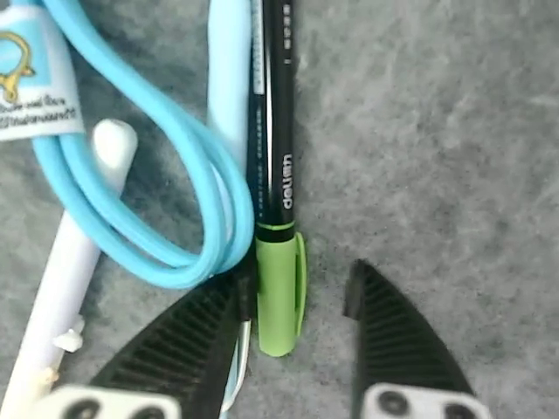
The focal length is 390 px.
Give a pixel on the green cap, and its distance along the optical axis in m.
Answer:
(279, 298), 0.118 m

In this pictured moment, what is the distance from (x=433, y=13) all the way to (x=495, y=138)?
0.132ft

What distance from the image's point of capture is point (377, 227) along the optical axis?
0.405 feet

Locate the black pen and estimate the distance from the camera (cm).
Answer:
[275, 105], 10.1 cm

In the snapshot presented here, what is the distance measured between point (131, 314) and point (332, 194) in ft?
0.24

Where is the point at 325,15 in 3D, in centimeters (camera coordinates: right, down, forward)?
(1.0, -5.1, 10.3)

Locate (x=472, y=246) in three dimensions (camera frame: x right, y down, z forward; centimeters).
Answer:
(6.0, 1.2, 12.8)

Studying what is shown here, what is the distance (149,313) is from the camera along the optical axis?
12.6cm

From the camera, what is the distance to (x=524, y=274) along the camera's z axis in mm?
132

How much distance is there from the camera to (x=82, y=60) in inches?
4.00

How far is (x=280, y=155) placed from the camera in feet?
0.34

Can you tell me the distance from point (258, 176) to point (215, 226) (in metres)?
0.02

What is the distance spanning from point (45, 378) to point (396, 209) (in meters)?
0.12

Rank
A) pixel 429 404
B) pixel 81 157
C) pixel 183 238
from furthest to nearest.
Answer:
1. pixel 183 238
2. pixel 81 157
3. pixel 429 404

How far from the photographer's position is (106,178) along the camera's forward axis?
0.10m

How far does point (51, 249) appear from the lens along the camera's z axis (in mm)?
117

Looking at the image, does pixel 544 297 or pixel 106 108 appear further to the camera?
pixel 544 297

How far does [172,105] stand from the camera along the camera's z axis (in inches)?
3.59

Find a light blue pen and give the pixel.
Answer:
(229, 87)

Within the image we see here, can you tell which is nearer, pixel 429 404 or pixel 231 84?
pixel 429 404
